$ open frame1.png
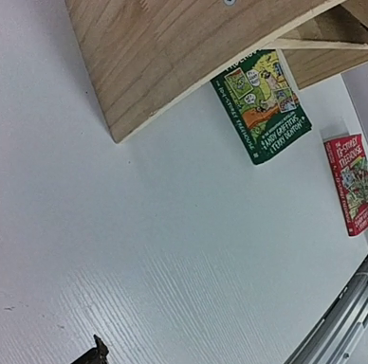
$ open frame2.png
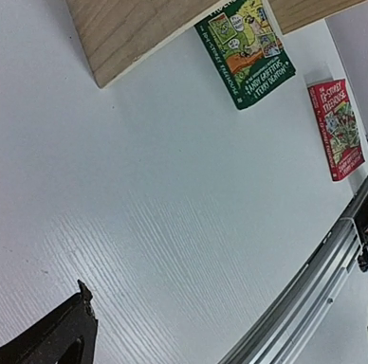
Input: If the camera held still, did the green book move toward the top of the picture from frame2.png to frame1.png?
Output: no
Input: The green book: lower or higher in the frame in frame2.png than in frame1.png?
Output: higher
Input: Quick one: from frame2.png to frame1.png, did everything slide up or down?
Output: down
